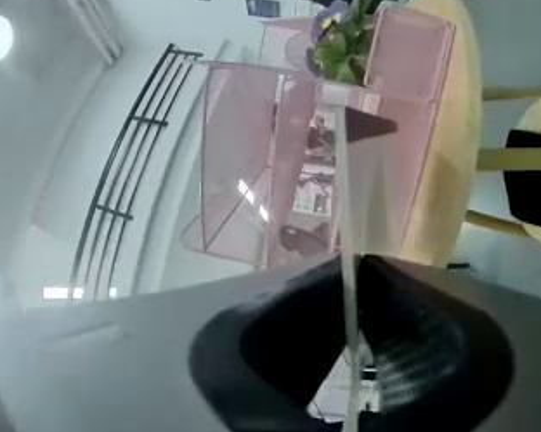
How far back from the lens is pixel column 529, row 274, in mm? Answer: Approx. 691 mm
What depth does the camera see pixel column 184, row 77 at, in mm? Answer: Approx. 3735 mm
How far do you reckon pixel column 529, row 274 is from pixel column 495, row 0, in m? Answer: Approx. 1.35 m
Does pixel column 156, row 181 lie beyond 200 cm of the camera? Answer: Yes
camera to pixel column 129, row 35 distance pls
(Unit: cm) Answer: Approx. 388 cm
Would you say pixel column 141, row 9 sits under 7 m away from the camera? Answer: Yes
